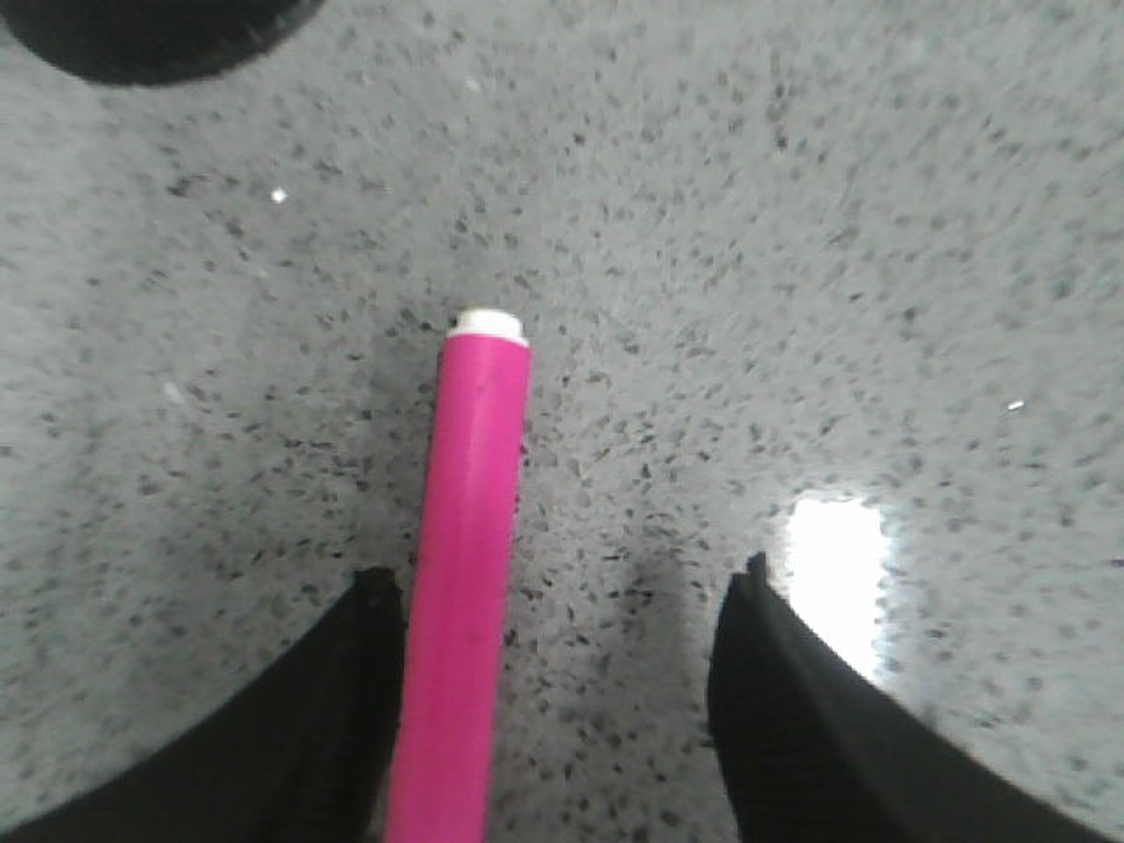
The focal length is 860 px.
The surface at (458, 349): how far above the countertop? 3 centimetres
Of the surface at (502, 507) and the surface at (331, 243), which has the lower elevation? the surface at (331, 243)
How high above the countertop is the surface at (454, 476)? 3 centimetres
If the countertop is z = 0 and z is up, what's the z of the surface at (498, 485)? 3 centimetres
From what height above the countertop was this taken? 16 centimetres
